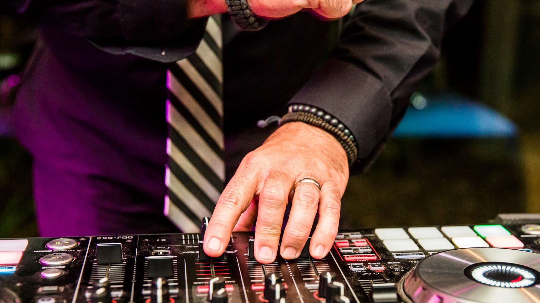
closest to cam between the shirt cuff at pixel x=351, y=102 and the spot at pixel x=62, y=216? shirt cuff at pixel x=351, y=102
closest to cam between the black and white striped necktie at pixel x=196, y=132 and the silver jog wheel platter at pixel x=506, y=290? silver jog wheel platter
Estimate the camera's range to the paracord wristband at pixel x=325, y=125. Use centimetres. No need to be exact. 94
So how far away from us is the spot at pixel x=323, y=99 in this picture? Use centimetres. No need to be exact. 95
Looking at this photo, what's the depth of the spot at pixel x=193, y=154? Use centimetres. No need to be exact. 105
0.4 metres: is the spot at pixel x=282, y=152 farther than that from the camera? Yep
